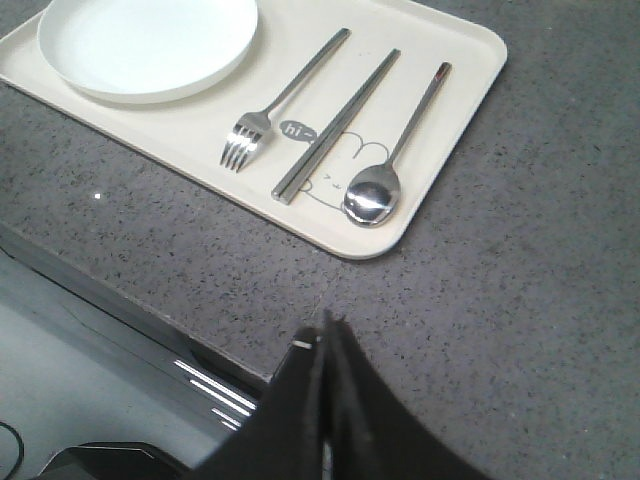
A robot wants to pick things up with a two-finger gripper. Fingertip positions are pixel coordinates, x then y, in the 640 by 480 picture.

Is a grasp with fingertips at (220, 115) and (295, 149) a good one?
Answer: Yes

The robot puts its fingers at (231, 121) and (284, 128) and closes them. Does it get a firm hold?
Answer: Yes

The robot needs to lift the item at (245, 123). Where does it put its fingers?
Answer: [[237, 116], [285, 139]]

